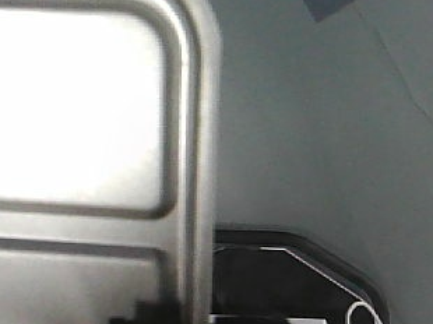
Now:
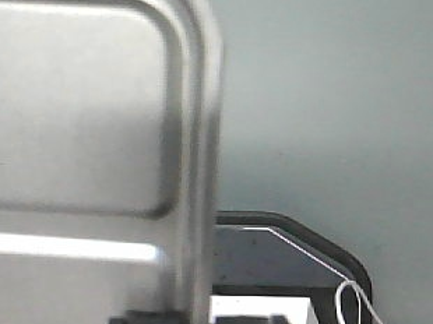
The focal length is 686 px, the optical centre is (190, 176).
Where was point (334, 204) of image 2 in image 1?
[349, 228]
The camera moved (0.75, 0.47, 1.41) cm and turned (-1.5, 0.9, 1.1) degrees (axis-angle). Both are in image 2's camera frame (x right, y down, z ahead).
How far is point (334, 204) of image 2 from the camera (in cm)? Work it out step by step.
Same point in image 1: (349, 228)
Lens distortion: small
Corrected for the turn = (349, 228) rotated by (1.5, -0.9, -1.1) degrees = (338, 207)
Disparity in x = 338 - 334 = 4 px, too small to triangulate
Estimated depth ≈ 94.7 cm
